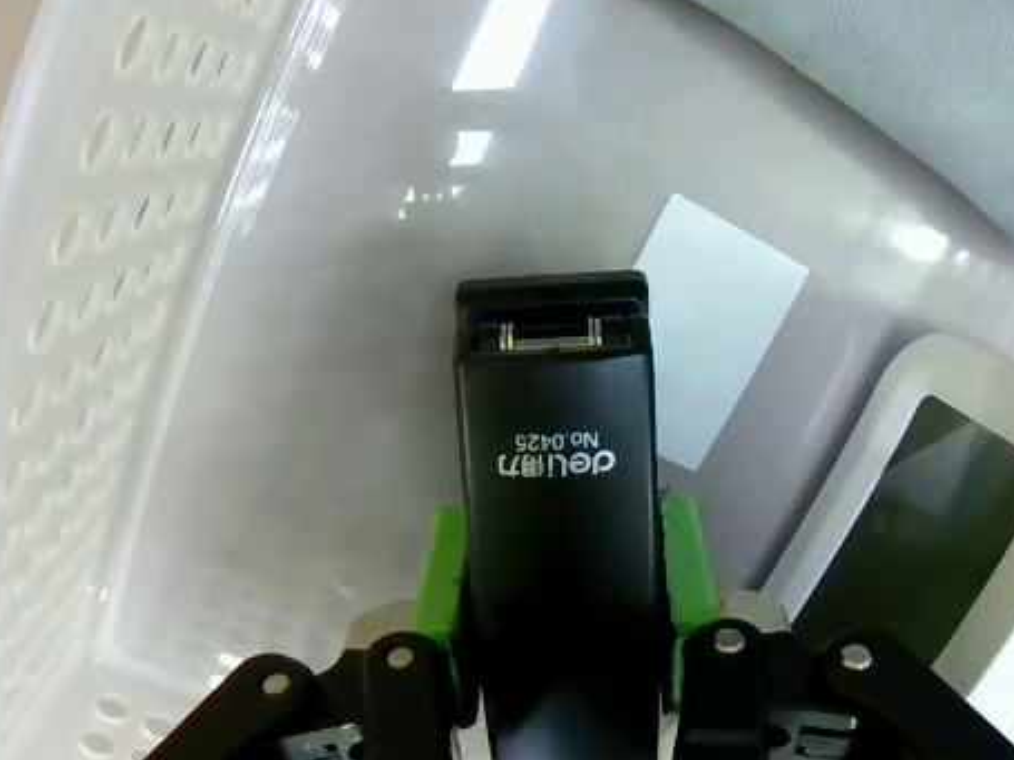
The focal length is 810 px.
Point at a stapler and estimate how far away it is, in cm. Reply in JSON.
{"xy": [551, 433], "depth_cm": 10.5}
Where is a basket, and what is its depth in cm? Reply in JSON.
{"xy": [130, 326], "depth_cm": 13.4}
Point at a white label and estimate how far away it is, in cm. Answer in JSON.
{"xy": [718, 313], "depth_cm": 16.4}
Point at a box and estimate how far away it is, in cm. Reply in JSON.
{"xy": [975, 527], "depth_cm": 12.6}
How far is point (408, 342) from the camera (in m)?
0.159
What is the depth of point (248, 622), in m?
0.169
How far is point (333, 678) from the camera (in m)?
0.100
